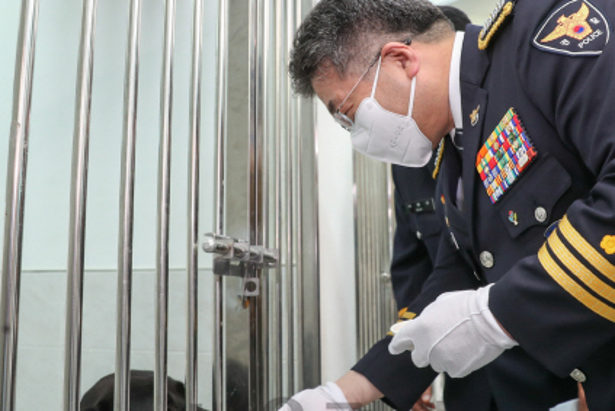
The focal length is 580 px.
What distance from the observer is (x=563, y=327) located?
0.74 meters

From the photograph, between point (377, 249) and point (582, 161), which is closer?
point (582, 161)

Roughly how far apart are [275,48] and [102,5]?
3.03 ft

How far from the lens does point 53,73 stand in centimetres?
206

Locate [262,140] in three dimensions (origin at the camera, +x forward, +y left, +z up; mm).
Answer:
(1308, 102, 149)

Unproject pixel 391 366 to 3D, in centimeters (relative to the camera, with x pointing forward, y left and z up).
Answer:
(124, -18, -35)

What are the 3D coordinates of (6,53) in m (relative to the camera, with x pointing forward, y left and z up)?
(2.06, 1.07, 0.54)

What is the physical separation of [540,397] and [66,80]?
5.92 feet

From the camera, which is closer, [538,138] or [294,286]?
[538,138]

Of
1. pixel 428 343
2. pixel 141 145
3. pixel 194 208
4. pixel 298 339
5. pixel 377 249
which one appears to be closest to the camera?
pixel 428 343

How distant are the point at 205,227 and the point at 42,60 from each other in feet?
2.78

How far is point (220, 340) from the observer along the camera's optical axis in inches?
45.5

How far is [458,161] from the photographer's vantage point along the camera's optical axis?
1.18 m

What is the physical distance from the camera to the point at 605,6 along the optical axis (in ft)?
2.54

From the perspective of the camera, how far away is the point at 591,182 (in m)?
0.87

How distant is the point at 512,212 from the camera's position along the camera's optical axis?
911 mm

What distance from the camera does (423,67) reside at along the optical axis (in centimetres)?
108

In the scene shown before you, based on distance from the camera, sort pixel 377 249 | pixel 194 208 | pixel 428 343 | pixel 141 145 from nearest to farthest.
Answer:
1. pixel 428 343
2. pixel 194 208
3. pixel 141 145
4. pixel 377 249

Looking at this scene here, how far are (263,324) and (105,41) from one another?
4.33 feet

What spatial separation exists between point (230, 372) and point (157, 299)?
34 centimetres

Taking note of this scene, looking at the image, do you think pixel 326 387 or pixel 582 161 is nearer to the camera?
pixel 582 161

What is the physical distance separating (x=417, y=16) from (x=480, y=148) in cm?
31

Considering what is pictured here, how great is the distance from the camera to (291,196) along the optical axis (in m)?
1.50
